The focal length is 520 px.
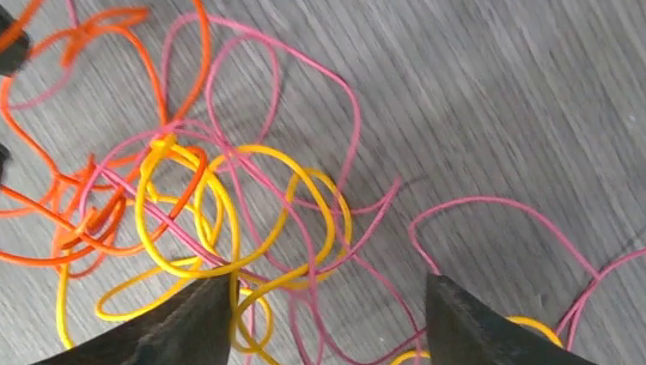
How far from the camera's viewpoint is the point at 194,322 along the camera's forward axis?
4.16 inches

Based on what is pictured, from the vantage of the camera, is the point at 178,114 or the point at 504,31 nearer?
the point at 504,31

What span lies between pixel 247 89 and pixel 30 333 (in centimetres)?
14.0

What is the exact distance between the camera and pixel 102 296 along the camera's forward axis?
7.59 inches

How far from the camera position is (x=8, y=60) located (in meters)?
0.128

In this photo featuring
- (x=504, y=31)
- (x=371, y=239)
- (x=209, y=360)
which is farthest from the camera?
(x=371, y=239)

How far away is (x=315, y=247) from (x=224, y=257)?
0.108ft

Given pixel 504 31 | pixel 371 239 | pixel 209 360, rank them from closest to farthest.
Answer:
pixel 209 360 → pixel 504 31 → pixel 371 239

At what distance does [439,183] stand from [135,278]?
11.4cm

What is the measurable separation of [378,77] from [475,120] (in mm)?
30

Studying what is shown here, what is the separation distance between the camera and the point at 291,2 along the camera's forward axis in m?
0.152

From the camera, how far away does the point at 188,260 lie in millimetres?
177

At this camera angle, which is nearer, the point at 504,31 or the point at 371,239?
the point at 504,31

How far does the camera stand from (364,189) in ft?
0.514

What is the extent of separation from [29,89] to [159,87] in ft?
0.173

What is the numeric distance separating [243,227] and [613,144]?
0.112 metres

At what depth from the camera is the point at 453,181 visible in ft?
0.487

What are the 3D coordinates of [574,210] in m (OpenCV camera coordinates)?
(0.070, 0.008, 0.140)

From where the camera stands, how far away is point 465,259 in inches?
5.97

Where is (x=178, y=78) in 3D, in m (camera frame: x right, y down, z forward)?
(-0.045, -0.032, 0.167)

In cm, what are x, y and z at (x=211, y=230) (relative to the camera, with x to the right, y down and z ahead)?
(-3.7, 1.6, 17.2)

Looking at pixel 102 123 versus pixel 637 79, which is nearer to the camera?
pixel 637 79

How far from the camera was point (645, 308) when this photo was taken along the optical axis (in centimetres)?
14.0
